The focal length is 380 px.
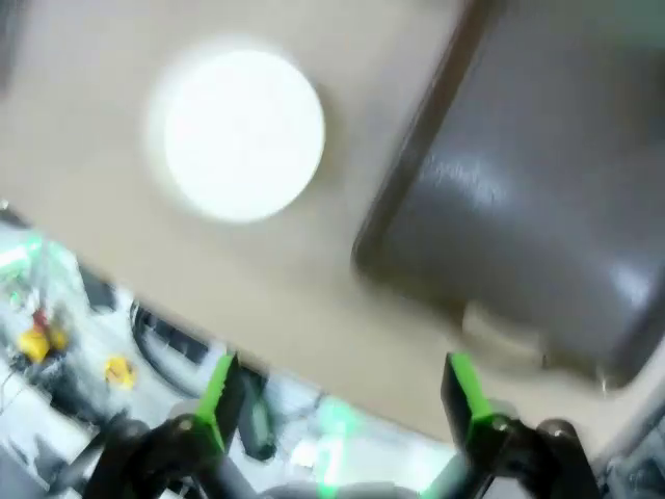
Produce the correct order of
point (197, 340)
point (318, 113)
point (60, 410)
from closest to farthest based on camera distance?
1. point (318, 113)
2. point (197, 340)
3. point (60, 410)

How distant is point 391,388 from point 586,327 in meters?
0.181

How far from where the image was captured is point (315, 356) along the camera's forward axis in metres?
0.328

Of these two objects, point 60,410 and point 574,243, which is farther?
point 60,410

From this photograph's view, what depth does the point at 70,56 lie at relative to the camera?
28.3 centimetres

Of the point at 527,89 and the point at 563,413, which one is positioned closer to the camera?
the point at 527,89

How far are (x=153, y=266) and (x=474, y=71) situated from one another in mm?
323

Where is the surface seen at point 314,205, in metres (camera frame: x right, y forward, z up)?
(-0.018, 0.284, 0.040)

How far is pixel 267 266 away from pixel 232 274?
0.036m

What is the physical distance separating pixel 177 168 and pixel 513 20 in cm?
26.0

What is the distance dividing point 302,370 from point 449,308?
5.80 inches

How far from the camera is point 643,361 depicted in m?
0.253

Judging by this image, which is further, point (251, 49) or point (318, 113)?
point (251, 49)

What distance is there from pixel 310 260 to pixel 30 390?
2.650ft

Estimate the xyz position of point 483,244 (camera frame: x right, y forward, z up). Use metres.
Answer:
(0.108, 0.264, 0.010)

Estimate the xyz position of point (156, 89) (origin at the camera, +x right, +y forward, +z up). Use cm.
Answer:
(-15.7, 27.8, 14.5)

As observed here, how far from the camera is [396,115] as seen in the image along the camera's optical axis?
0.251 m

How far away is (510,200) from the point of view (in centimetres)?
24.9

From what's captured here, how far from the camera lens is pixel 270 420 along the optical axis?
554 mm

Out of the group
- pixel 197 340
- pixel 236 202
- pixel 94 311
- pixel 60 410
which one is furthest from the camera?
pixel 60 410

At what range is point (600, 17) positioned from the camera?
0.190 meters

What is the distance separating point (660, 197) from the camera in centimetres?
21.9

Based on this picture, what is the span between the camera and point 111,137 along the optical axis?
301 mm
